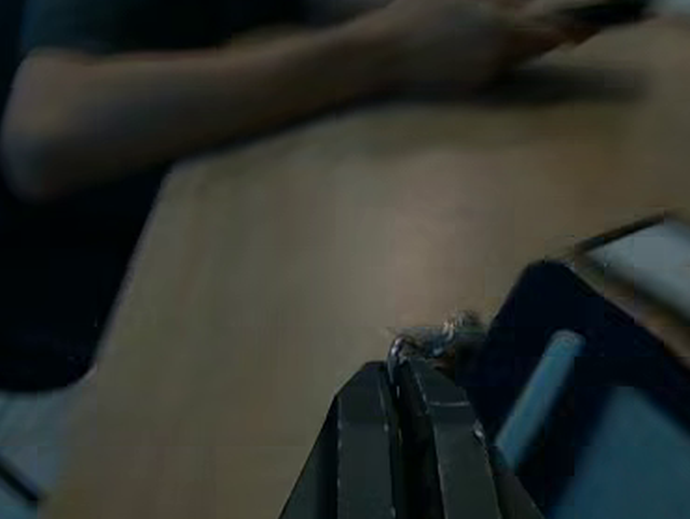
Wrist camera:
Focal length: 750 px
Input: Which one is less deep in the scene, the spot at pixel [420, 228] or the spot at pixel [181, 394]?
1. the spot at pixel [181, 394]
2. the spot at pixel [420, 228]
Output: 1
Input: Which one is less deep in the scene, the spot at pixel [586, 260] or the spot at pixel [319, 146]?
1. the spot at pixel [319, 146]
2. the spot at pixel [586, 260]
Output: 2
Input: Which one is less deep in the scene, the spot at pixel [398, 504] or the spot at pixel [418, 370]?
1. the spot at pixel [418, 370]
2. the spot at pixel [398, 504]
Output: 2
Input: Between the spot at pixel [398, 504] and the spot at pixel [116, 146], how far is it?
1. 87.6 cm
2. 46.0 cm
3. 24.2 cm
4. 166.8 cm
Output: 2
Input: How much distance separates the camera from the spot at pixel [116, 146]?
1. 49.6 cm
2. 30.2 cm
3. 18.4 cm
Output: 1
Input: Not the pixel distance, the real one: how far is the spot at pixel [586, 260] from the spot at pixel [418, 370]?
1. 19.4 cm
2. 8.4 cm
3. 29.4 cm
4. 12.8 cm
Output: 3
